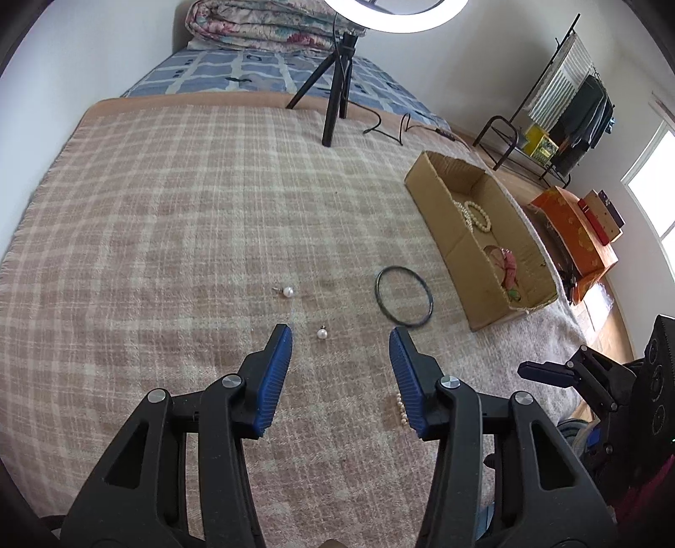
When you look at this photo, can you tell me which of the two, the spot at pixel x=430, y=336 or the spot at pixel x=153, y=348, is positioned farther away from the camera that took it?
spot at pixel x=430, y=336
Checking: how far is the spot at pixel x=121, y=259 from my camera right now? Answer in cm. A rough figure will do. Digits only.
18
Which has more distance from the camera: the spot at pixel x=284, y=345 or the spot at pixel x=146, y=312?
spot at pixel x=146, y=312
